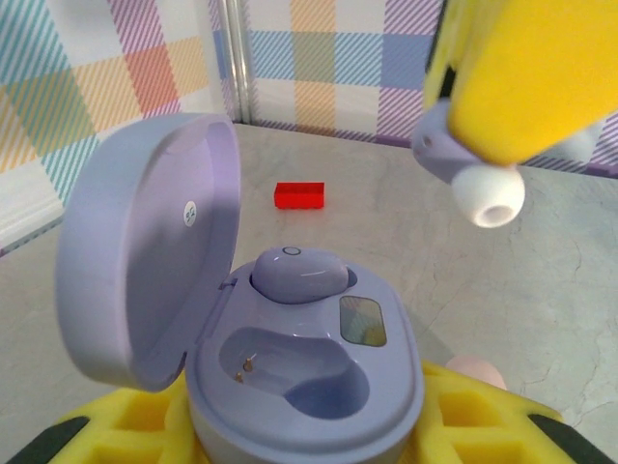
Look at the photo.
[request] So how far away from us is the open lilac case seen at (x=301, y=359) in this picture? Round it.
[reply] about 3 inches
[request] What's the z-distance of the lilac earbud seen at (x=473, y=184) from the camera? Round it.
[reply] about 3 inches
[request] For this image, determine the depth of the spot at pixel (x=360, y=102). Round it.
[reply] about 28 inches
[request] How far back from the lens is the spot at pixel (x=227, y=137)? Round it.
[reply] about 3 inches
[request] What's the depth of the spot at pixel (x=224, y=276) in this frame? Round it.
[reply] about 4 inches
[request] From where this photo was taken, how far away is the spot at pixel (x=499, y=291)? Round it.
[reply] about 14 inches
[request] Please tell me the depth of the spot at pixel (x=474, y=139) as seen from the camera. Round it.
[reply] about 3 inches
